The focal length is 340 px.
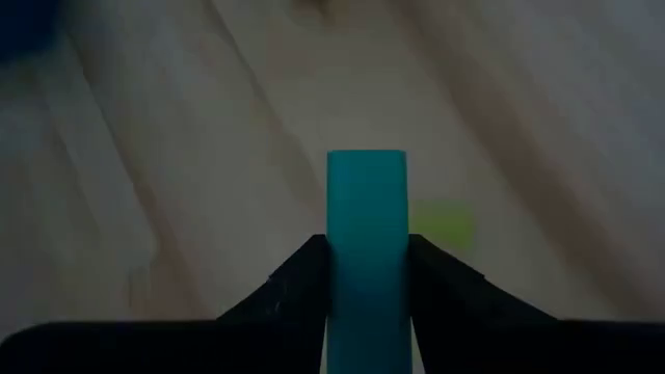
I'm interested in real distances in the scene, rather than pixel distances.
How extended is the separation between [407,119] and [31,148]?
0.348 meters

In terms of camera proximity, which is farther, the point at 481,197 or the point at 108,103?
the point at 108,103

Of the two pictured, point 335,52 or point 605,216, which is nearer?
point 605,216

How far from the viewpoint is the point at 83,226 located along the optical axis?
29.2 cm

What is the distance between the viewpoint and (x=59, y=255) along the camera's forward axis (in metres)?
0.294

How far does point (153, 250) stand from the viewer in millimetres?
274

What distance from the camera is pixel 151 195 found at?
0.919 ft

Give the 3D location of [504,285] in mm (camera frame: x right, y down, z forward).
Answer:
(109, 61, 215)

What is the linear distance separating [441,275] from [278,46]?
0.805ft

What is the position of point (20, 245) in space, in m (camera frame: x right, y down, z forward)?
(-0.288, 0.051, 0.305)

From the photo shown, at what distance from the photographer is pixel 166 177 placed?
10.95 inches

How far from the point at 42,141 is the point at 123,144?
0.093 meters

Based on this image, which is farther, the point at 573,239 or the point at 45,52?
the point at 45,52

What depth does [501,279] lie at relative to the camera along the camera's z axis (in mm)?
216

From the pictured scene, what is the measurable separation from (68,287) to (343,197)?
1.034 feet

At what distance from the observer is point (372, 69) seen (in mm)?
249

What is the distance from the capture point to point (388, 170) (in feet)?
0.313

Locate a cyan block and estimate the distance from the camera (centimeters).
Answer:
[366,224], 9.3 centimeters
